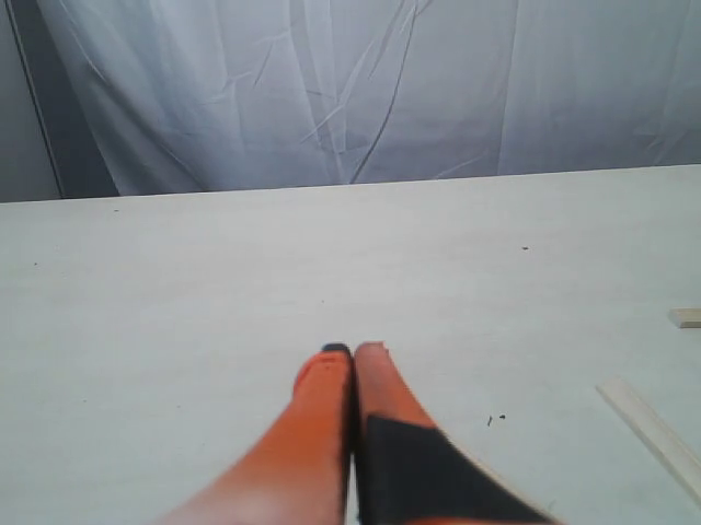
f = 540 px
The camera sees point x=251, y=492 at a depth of six centimetres.
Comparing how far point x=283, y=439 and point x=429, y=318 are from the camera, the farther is point x=429, y=318.
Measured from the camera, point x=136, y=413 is thirty-six centimetres away.
